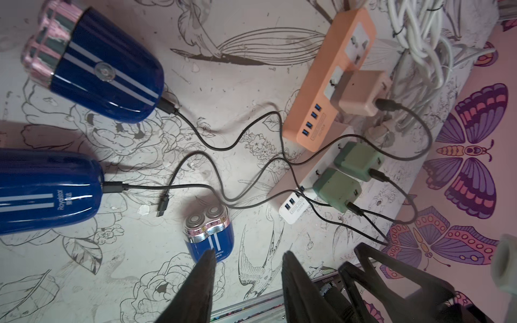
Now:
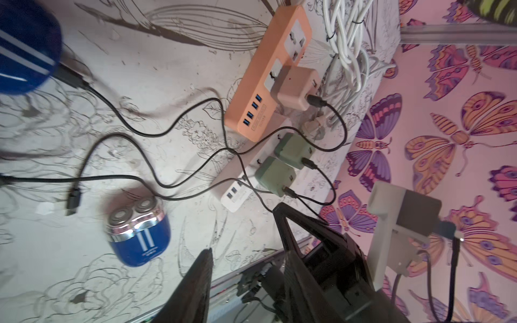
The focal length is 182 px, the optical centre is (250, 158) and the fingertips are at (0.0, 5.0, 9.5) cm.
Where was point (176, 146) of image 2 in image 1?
[239, 158]
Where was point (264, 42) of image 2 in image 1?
[322, 51]
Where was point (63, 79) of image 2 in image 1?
[162, 108]
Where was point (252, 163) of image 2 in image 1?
[310, 174]
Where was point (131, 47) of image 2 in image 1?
[207, 76]
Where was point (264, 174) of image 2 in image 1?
[323, 187]
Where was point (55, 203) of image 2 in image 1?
[150, 206]
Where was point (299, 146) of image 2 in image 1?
[366, 156]
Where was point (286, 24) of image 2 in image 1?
[347, 29]
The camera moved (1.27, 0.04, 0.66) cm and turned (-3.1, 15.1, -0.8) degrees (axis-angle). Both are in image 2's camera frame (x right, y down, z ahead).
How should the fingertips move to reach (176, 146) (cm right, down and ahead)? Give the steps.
Same point in image 1: (239, 158)
Lens distortion: small
Corrected for the turn = (239, 158) rotated by (3.1, -15.1, 0.8) degrees = (189, 147)
Parallax in x = 189 - 176 = 13 px
Pixels from centre = 189 - 250 = -61 px
Depth = (focal length * move right - pixels from centre * move ahead) / parallax = (182 * 1.27 - (-61) * 0.66) / 13 = (231.14 - (-40.26)) / 13 = 271.4 / 13 = 20.9 cm
Right of the camera ≈ -8.4 cm
Down from the camera ≈ -1.2 cm
Offset = (right, down, depth) - fingertips = (-8.4, -1.2, 20.9) - (0.0, 5.0, 9.5) = (-8.4, -6.2, 11.4) cm
If I closed now, would that point be between the fingertips? no
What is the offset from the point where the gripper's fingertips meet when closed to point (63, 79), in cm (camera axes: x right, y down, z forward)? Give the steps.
Same point in image 1: (162, 108)
Lens distortion: small
Corrected for the turn = (162, 108) rotated by (3.1, -15.1, 0.8) degrees = (91, 84)
Parallax in x = 91 - 63 = 28 px
Pixels from centre = 91 - 250 = -159 px
Depth = (focal length * move right - pixels from centre * move ahead) / parallax = (182 * 1.27 - (-159) * 0.66) / 28 = (231.14 - (-104.94)) / 28 = 336.08 / 28 = 12.0 cm
Right of the camera ≈ -12.3 cm
Down from the camera ≈ -4.9 cm
Offset = (right, down, depth) - fingertips = (-12.3, -4.9, 12.0) - (0.0, 5.0, 9.5) = (-12.3, -9.9, 2.5) cm
If I closed now, would that point be between the fingertips? no
